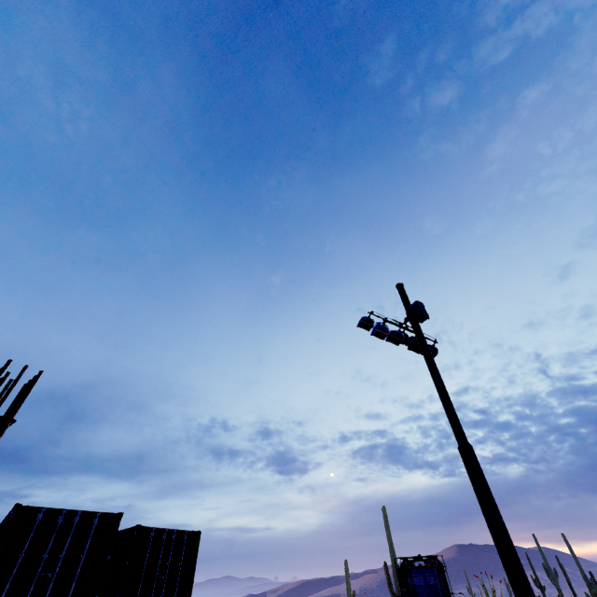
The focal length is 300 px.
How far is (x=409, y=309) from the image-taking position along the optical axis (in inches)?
400

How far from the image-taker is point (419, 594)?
12.9 meters

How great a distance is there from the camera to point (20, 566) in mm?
6621

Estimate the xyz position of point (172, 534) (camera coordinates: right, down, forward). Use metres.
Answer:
(-4.31, 8.03, 10.18)

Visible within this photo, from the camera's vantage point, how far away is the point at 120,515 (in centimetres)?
818

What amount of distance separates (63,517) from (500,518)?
398 inches

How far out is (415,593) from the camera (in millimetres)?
12891

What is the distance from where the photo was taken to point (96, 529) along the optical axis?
7746 mm

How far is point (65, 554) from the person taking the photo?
714cm

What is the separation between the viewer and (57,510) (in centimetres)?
747

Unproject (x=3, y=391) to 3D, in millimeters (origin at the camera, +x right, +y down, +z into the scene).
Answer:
(-4091, 1286, 4137)

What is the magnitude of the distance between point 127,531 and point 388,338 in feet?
34.8

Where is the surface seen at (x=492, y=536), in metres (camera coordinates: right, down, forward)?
(3.88, 4.76, 5.96)

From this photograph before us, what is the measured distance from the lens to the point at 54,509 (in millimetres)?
7453
